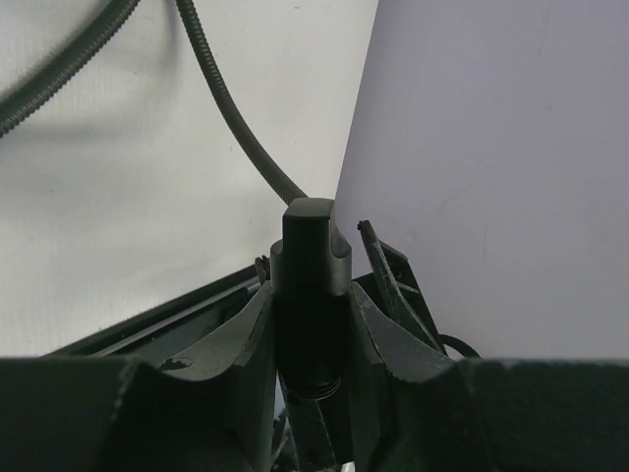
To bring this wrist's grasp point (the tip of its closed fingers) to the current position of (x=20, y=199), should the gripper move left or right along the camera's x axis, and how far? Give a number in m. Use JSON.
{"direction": "left", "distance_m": 0.191}

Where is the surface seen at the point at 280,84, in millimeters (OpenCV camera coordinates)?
(-46, -199, 484)

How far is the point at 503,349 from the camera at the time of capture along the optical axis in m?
0.770

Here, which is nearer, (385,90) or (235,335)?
(235,335)

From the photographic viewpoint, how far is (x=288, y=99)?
0.512 m

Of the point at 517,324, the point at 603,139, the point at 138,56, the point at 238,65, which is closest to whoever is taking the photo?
the point at 138,56

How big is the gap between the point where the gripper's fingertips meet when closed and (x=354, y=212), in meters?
0.695

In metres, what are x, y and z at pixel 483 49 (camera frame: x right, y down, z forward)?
(0.295, -0.342, 0.678)

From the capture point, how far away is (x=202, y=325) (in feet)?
1.592

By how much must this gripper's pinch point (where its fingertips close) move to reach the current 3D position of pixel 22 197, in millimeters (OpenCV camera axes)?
(-191, -47, 99)

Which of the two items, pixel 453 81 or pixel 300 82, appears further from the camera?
pixel 453 81

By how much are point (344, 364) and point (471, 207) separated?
27.13 inches

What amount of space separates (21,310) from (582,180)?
0.787m

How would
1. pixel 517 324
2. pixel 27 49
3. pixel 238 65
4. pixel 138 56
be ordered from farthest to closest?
pixel 517 324 > pixel 238 65 > pixel 138 56 > pixel 27 49

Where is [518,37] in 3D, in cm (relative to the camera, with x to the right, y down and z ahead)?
(34.6, -35.0, 65.4)

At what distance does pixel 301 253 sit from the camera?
111mm

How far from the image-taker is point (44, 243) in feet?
0.889

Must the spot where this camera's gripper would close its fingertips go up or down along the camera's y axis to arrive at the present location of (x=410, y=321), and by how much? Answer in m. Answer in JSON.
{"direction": "down", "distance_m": 0.022}

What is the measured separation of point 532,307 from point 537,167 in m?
0.263

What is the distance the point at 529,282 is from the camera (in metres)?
0.726

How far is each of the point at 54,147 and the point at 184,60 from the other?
0.137m

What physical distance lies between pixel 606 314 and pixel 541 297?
0.353 ft

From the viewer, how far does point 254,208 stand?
20.34 inches

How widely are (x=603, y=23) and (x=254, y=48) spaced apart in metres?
0.574

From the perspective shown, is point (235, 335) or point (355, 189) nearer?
point (235, 335)

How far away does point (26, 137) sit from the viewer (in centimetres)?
24.0

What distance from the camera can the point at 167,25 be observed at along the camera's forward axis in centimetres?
30.8
